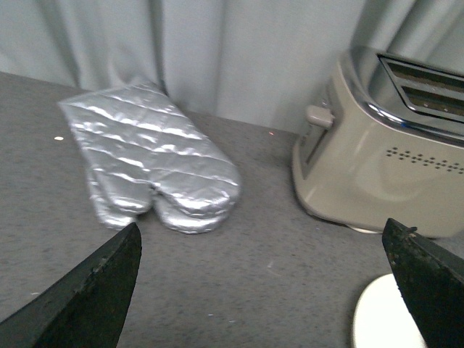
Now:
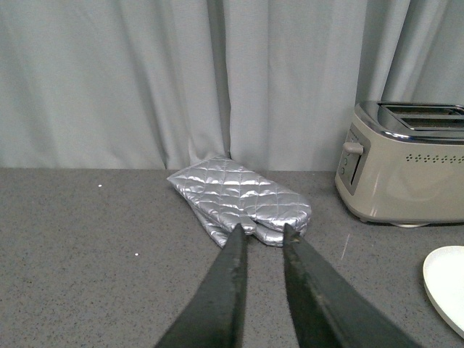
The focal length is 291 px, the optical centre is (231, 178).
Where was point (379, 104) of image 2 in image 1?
[379, 57]
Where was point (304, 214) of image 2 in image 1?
[224, 196]
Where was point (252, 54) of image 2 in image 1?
out of view
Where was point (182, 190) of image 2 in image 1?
[70, 125]
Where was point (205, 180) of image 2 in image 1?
[113, 115]
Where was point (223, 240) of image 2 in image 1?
[104, 212]
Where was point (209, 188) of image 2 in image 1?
[114, 129]
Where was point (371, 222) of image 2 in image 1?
[319, 218]
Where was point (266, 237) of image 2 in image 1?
[166, 217]
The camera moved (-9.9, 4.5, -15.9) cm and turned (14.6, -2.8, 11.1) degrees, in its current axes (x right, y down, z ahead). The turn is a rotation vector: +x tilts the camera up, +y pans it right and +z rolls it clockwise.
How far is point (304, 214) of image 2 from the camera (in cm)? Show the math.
Same point in image 1: (224, 196)
Lens distortion: small
With the camera's turn undone = (224, 196) rotated by (-14.6, 2.8, -11.1) degrees = (249, 273)
Disparity in y = 273 − 214 = 59 px
Pixels from centre = 273 − 178 = 95 px
Depth = (focal length × move down − pixels from centre × move ahead) / disparity = (291 × 4.5 − 95 × (-15.9)) / 59 = (1309.5 − (-1510.5)) / 59 = 2820 / 59 = 47.8 cm
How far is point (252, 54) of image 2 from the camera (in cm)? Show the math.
Same point in image 1: out of view, so can't triangulate
Depth ≈ 52.3 cm
